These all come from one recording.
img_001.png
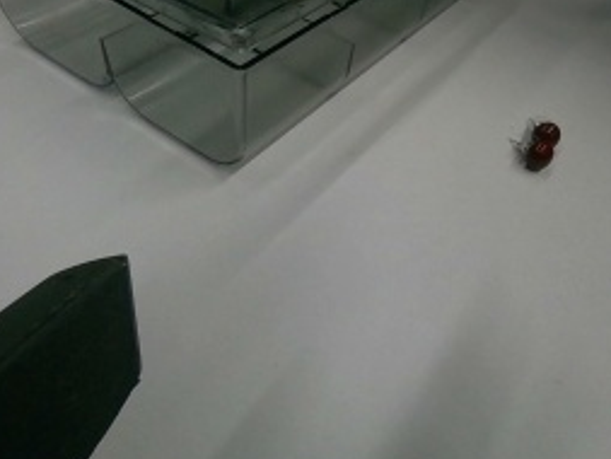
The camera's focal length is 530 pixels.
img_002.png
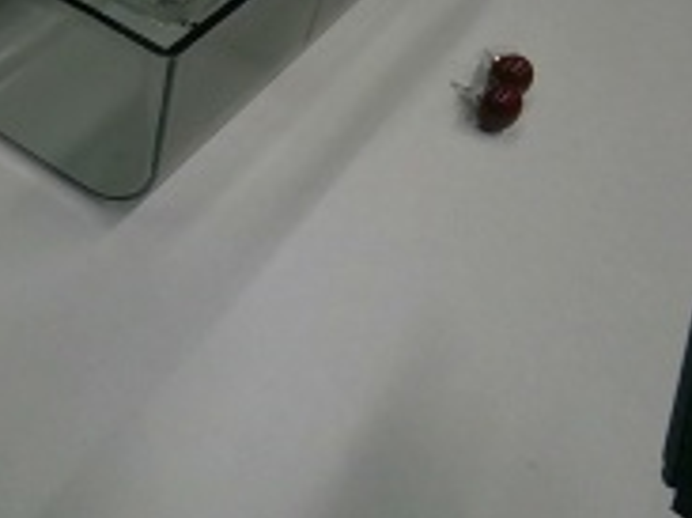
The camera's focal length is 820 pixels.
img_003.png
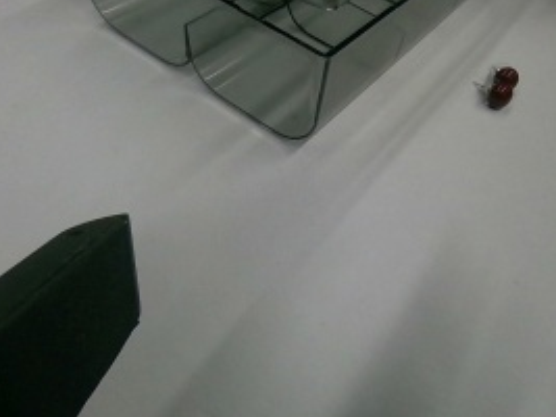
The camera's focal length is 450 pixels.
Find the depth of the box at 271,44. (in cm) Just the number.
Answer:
14.3
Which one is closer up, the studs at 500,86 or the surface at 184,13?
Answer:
surface at 184,13
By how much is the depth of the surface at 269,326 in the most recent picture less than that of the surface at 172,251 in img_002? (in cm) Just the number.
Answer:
2.9
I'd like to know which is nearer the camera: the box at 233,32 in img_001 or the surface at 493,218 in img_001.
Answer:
box at 233,32 in img_001
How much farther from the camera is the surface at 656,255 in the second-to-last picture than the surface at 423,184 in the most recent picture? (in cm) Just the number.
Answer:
3.3
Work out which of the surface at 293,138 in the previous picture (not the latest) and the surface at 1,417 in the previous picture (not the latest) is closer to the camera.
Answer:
surface at 1,417 in the previous picture (not the latest)
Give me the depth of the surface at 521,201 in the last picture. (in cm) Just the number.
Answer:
16.9
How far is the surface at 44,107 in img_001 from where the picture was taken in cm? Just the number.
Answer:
19.7
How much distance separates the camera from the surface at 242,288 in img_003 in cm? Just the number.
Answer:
14.1
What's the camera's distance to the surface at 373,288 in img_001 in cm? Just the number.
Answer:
16.2
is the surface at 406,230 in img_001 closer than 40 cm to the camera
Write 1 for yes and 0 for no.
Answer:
1
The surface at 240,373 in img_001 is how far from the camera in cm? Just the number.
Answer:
14.2
